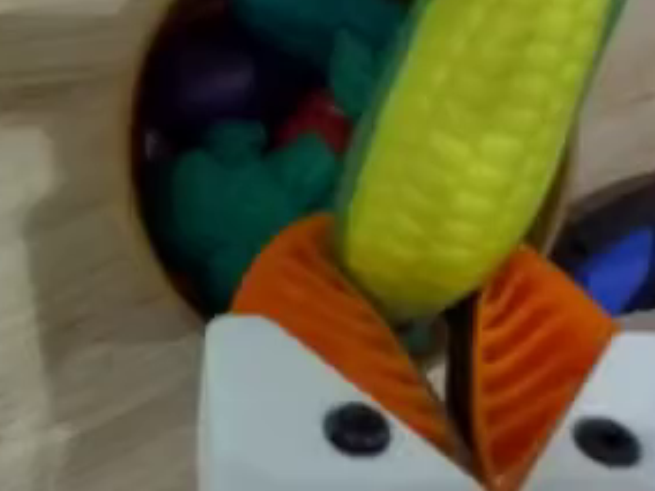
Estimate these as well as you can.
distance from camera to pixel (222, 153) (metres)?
Looks like 0.25 metres.

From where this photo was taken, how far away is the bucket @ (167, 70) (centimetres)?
About 26 centimetres from the camera.

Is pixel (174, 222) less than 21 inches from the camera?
yes

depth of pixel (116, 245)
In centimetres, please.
Somewhere near 28 centimetres.

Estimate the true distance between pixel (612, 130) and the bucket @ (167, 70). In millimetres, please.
About 190 millimetres apart.

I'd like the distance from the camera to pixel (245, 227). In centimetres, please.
Looks like 24 centimetres.

